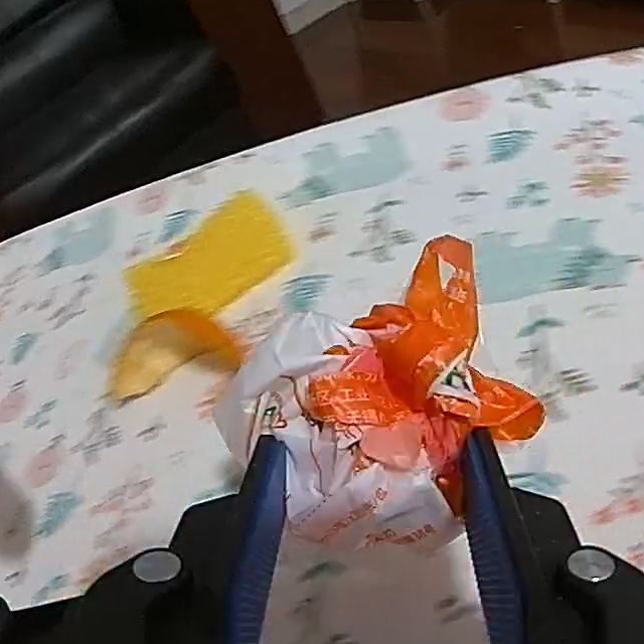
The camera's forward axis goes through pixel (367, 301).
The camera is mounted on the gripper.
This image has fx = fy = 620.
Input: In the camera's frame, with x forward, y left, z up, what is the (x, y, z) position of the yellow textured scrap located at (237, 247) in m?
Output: (0.273, 0.060, 0.019)
